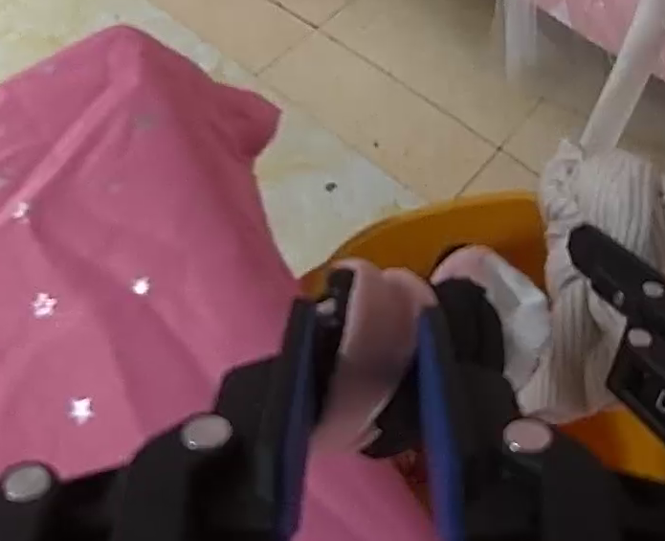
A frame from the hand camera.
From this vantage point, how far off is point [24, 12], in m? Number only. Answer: 1.370
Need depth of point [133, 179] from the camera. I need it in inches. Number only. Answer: 9.2
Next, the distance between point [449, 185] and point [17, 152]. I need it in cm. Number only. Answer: 93.8
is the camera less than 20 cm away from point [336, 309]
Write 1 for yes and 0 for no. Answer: 1
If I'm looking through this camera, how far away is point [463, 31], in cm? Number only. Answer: 124.0
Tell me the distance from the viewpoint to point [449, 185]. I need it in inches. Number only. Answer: 43.2
